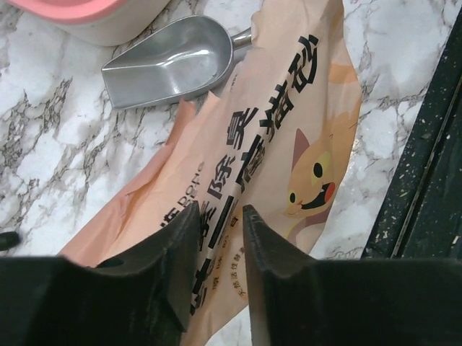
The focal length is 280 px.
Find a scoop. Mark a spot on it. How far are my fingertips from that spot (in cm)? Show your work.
Where the fingertips would meet: at (220, 212), depth ≈ 14.9 cm
Scoop: at (170, 68), depth ≈ 32.1 cm
Ahead = object depth − fingertip depth = 32.1 − 14.9 = 17.2 cm
Right of the fingertips ≈ -6.5 cm
Down from the fingertips ≈ -14.2 cm
Straight-line distance = √(ahead² + right² + down²) = √(17.2² + (-6.5)² + (-14.2)²) = 23.2 cm
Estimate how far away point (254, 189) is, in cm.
16.4
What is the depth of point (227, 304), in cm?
16.3
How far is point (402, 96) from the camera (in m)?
0.31
